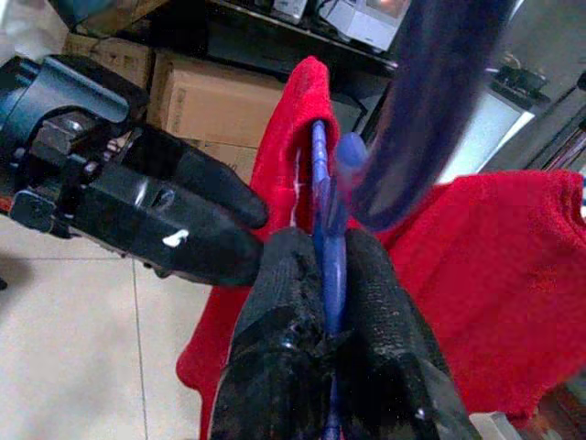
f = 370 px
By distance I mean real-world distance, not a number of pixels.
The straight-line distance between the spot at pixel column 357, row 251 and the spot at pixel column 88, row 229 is 0.09 metres.
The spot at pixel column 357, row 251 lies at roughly 0.07 metres from the camera.
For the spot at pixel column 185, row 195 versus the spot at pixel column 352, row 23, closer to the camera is the spot at pixel column 185, row 195.
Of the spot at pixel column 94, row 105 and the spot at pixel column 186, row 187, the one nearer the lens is the spot at pixel column 94, row 105.
